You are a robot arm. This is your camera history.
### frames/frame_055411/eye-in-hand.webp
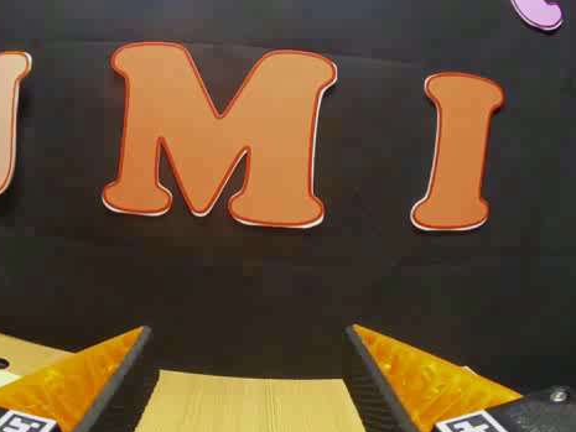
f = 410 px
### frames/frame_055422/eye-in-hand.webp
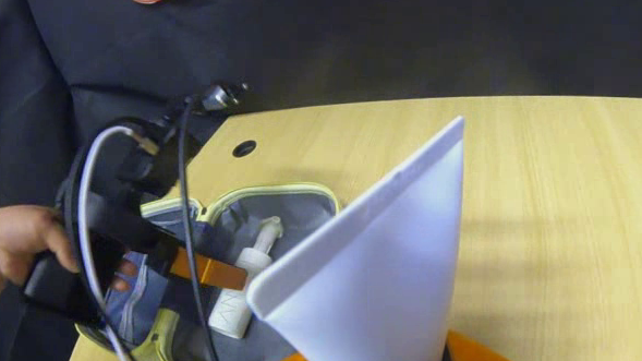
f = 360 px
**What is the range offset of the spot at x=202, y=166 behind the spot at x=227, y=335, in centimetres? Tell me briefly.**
31.7 centimeters.

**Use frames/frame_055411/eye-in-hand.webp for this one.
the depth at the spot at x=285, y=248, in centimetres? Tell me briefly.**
Estimated at 63.7 centimeters.

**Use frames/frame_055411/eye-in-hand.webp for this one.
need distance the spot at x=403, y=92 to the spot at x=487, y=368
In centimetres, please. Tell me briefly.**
Best guess: 69.3 centimeters.

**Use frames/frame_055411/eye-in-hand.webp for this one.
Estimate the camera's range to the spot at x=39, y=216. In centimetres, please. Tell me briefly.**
58.5 centimeters.

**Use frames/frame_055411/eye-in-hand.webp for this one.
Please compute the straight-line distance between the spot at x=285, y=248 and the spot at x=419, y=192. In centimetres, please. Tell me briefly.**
Around 24.6 centimeters.

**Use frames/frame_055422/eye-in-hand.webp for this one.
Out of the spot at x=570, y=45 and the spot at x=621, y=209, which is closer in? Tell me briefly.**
Looks like the spot at x=621, y=209.

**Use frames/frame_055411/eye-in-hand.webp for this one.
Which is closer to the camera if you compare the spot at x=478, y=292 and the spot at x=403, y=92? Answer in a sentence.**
It looks like the spot at x=403, y=92 is nearer.

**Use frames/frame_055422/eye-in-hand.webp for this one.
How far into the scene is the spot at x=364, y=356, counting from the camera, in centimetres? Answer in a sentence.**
I'd estimate 7.9 centimeters.

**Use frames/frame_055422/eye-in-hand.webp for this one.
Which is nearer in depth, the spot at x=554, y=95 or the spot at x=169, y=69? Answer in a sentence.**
The spot at x=554, y=95 is the nearer one.

